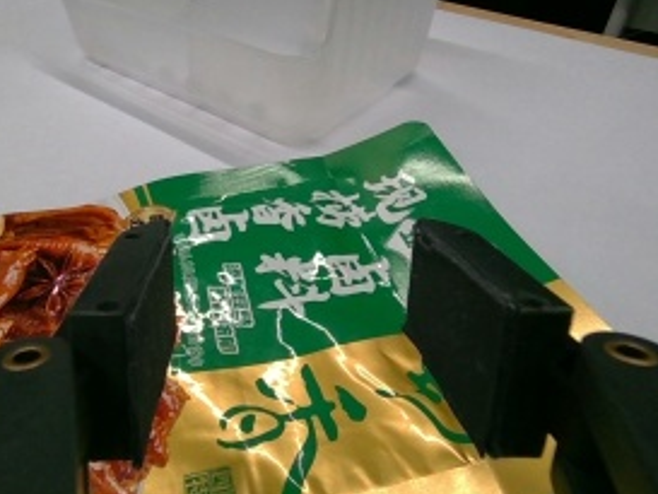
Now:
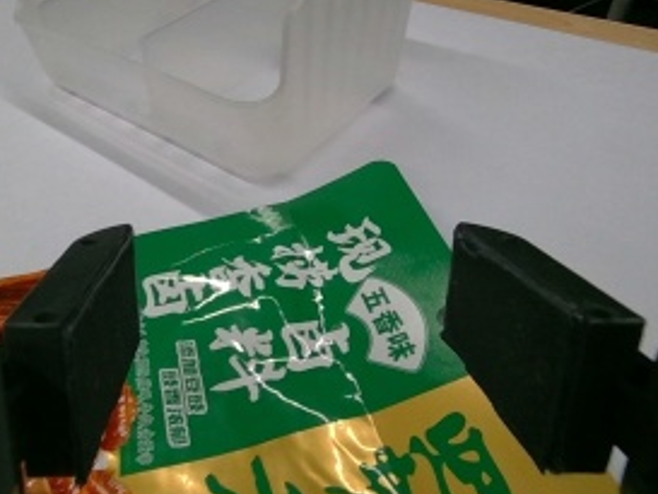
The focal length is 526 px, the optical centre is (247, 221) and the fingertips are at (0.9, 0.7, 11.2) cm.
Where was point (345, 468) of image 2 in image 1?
[391, 375]
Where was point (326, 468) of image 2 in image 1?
[370, 375]
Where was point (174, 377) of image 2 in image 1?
[222, 294]
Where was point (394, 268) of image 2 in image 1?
[429, 212]
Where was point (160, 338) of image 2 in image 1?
[206, 260]
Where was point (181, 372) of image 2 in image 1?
[229, 290]
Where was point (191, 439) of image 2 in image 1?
[239, 348]
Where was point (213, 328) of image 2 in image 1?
[258, 254]
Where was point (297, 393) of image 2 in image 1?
[340, 313]
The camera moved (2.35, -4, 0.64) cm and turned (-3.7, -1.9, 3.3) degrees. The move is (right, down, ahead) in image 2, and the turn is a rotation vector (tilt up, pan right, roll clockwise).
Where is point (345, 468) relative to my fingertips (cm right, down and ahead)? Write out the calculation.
In image 1: (391, 375)
Lens distortion: small
Without the rotation = (391, 375) rotated by (3.7, 1.9, -3.3) degrees = (415, 331)
Shift in y = 331 - 468 = -137 px
Pixels from centre = 331 - 221 = 110 px
Depth = (focal length * move down - pixels from centre * move ahead) / shift = (526 * (-4) - 110 * 0.64) / (-137) = (-2104 - 70.4) / (-137) = -2174.4 / (-137) = 15.9 cm
Right of the camera = (x - centre x) * depth / focal length = (345 - 247) * 15.9 / 526 = 3.0 cm
Down from the camera = (y - centre y) * depth / focal length = (468 - 221) * 15.9 / 526 = 7.5 cm
Offset = (right, down, depth) - fingertips = (3.0, 7.5, 15.9) - (0.9, 0.7, 11.2) = (2.1, 6.8, 4.7) cm
Would closing now pinch that exact spot? no
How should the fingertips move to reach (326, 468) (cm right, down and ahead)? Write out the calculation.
In image 1: (370, 375)
Lens distortion: small
Without the rotation = (370, 375) rotated by (3.7, 1.9, -3.3) degrees = (394, 332)
Shift in y = 332 - 468 = -136 px
Pixels from centre = 332 - 221 = 111 px
Depth = (focal length * move down - pixels from centre * move ahead) / shift = (526 * (-4) - 111 * 0.64) / (-136) = (-2104 - 71.04) / (-136) = -2175.04 / (-136) = 16.0 cm
Right of the camera = (x - centre x) * depth / focal length = (326 - 247) * 16.0 / 526 = 2.4 cm
Down from the camera = (y - centre y) * depth / focal length = (468 - 221) * 16.0 / 526 = 7.5 cm
Offset = (right, down, depth) - fingertips = (2.4, 7.5, 16.0) - (0.9, 0.7, 11.2) = (1.5, 6.8, 4.8) cm
Would closing now pinch that exact spot? no
